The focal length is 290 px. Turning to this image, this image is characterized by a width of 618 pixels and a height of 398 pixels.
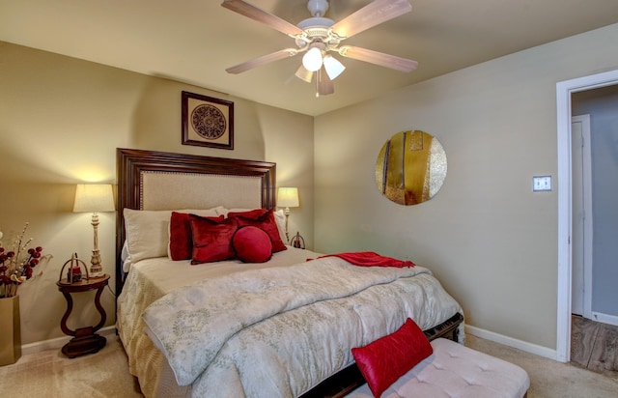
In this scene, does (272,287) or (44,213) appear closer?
(272,287)

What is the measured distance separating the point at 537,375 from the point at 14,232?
4.15 meters

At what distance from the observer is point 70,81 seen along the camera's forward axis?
2590mm

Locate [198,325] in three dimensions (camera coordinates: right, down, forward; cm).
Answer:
(-47, 53, 124)

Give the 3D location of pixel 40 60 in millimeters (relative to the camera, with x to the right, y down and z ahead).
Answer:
(-2254, -1161, 2463)

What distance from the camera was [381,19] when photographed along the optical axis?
1.53 metres

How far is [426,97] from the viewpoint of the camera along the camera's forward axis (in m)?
3.11

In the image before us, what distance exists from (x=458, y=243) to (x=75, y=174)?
3.61m

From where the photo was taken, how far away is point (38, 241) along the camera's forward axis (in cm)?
246

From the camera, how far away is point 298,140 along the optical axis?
14.0ft

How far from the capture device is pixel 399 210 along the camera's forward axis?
3332mm

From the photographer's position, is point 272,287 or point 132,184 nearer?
point 272,287

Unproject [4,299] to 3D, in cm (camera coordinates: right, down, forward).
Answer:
(-226, 75, 218)

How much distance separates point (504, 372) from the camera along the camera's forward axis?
147 centimetres

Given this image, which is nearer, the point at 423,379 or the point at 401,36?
the point at 423,379

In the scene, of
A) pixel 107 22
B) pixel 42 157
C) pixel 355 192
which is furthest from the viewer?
pixel 355 192

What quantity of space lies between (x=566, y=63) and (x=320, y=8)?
79.4 inches

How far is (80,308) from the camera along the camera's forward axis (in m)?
2.61

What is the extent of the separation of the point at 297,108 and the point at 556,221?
308cm

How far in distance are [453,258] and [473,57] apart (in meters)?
1.86

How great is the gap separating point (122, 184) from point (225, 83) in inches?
57.5

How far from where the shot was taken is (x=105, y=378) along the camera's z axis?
2.06 metres

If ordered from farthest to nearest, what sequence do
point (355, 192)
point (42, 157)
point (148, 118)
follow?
point (355, 192)
point (148, 118)
point (42, 157)
